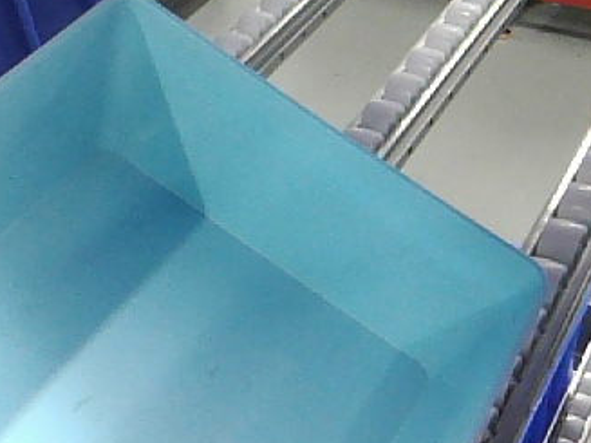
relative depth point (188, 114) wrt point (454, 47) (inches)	-10.4
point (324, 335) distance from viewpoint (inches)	17.4
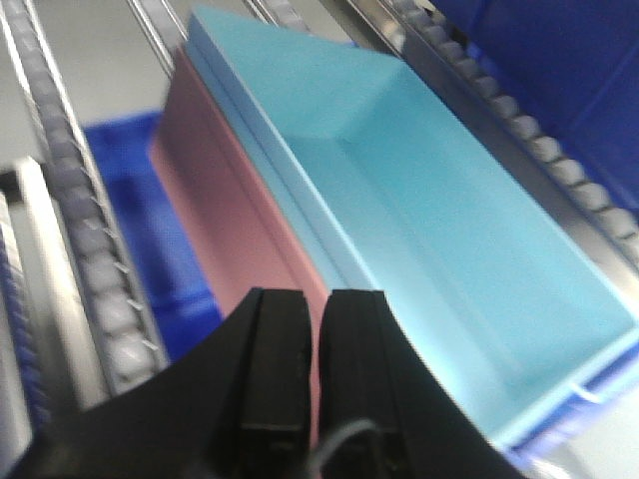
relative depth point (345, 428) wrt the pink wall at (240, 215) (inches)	-10.4
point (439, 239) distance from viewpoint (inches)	16.8
